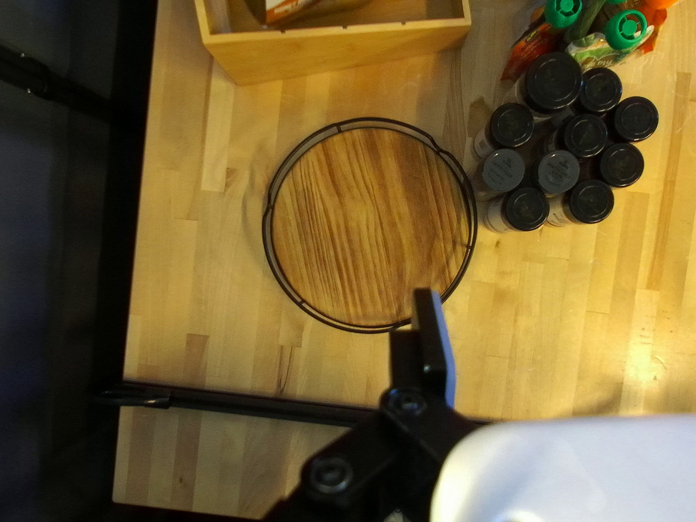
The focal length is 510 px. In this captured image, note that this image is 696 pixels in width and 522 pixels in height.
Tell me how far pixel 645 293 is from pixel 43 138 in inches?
30.79

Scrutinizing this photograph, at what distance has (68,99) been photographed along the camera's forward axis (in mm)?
713

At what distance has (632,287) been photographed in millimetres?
595

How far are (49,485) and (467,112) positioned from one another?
2.476 feet

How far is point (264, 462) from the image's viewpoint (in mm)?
629

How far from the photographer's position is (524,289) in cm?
60.3

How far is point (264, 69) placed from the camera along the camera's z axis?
0.57 m

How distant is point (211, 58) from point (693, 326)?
660mm

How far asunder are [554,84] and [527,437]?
47.2cm

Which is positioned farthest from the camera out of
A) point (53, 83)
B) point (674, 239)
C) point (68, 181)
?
point (68, 181)

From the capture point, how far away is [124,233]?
0.85m

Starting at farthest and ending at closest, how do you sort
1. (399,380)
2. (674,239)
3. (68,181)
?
(68,181), (674,239), (399,380)

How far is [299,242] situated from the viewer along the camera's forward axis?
59.3cm

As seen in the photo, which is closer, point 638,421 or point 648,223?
point 638,421

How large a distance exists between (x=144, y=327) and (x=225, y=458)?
0.19m

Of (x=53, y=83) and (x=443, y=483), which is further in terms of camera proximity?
(x=53, y=83)

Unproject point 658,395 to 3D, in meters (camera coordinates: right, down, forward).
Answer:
(0.377, 0.163, 0.596)

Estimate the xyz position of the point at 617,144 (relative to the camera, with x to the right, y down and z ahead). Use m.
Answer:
(0.265, -0.114, 0.490)

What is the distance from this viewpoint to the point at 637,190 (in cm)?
59.1

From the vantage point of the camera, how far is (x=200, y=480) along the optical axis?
2.082ft

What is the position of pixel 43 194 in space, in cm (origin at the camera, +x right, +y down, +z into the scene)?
(-39.8, -8.7, 68.4)

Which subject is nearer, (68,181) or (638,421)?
(638,421)

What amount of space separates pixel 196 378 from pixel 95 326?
27.2 cm
